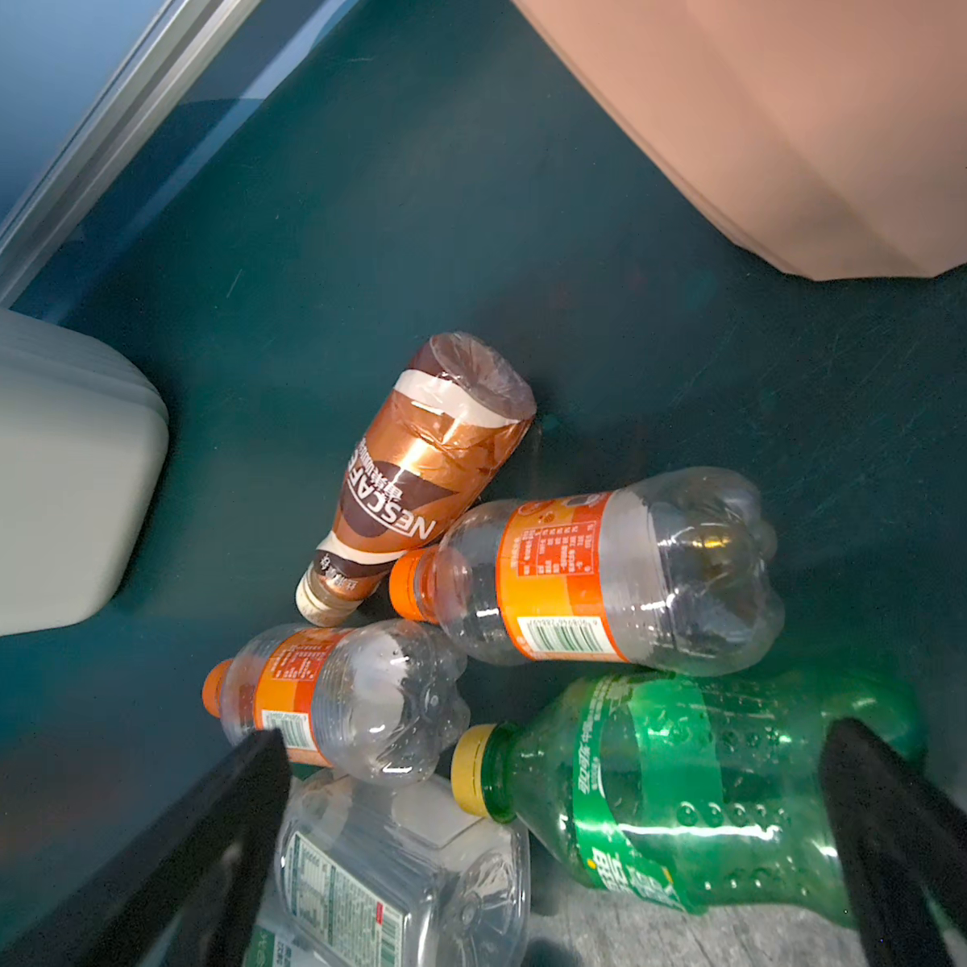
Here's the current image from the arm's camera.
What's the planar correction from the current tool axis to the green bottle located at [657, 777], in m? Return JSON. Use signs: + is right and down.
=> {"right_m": 0.038, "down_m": 0.064}
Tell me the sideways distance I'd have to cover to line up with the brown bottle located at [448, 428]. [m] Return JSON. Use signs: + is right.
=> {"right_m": -0.031}
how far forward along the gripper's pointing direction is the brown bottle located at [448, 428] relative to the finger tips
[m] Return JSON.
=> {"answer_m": 0.135}
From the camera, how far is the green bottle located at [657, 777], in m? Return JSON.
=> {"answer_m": 0.158}
